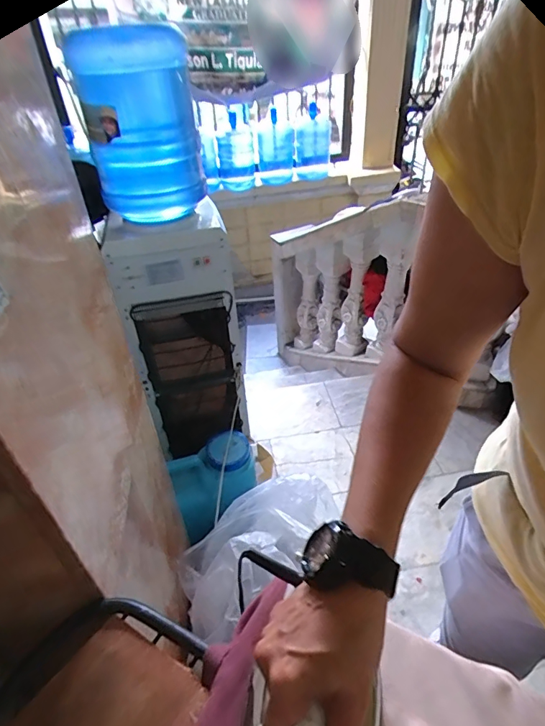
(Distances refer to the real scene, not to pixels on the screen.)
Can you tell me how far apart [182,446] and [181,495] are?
1.202 ft

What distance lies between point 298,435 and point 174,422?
53.8cm

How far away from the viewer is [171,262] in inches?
41.88

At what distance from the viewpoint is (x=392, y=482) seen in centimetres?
34.3

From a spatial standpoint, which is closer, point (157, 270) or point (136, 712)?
point (136, 712)

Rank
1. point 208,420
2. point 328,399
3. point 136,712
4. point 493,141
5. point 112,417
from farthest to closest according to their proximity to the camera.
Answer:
point 328,399 > point 208,420 > point 112,417 > point 136,712 > point 493,141

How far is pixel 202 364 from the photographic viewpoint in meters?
1.284

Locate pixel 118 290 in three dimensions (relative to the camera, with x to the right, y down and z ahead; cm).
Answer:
(-38.7, -18.4, 107.8)

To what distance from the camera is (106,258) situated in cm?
101.6

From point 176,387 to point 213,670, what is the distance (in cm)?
94.2

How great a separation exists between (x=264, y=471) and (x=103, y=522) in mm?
953

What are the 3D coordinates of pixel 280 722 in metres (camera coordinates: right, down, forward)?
(0.005, 0.225, 0.267)

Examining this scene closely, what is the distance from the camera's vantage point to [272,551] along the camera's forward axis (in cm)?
89.0

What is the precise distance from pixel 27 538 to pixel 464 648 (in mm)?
618

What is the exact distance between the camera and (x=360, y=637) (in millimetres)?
282

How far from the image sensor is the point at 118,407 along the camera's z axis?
628 millimetres

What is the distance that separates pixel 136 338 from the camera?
3.806 ft

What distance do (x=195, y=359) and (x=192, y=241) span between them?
1.143 ft

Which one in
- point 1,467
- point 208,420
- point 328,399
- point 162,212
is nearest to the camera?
point 1,467

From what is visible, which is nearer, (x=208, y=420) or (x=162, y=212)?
(x=162, y=212)

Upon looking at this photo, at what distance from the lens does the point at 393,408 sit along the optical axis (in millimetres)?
371

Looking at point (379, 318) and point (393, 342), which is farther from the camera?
point (379, 318)

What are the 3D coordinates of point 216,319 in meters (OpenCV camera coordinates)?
(-0.168, -0.131, 1.285)
